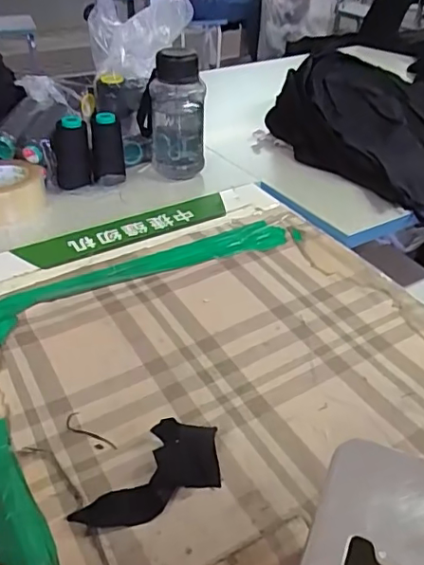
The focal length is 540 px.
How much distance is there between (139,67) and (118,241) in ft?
1.416

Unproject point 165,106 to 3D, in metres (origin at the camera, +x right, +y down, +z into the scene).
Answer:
(-0.073, -0.277, 0.857)

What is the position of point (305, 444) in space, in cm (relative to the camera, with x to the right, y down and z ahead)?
(8.2, 14.2, 47.7)

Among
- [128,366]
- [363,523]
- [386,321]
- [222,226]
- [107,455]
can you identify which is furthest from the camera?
[222,226]

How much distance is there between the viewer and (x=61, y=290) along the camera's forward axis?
0.634 metres

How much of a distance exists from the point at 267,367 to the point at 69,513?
0.235 meters

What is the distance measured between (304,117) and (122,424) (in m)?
0.727

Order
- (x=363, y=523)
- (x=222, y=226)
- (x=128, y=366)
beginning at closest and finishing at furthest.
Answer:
(x=363, y=523) → (x=128, y=366) → (x=222, y=226)

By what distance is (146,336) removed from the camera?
58.5 cm

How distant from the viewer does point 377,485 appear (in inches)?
13.50

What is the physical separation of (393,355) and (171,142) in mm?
536

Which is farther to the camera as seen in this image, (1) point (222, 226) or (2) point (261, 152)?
(2) point (261, 152)

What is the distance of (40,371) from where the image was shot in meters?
0.540

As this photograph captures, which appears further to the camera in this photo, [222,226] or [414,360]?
[222,226]

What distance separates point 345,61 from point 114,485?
1.002m

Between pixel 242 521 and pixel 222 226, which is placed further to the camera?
pixel 222 226

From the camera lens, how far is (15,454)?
459mm

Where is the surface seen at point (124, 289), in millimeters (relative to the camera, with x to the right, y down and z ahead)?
(-105, 9, 649)

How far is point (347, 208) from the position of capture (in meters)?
0.895

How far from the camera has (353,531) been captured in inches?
12.34

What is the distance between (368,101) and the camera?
1075 millimetres

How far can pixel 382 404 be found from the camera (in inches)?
20.45
